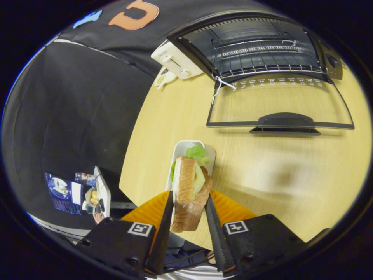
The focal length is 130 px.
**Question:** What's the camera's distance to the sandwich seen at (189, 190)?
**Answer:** Around 113 mm.

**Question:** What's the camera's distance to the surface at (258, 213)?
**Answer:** Around 152 mm.

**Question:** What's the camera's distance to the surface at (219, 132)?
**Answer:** Around 264 mm.

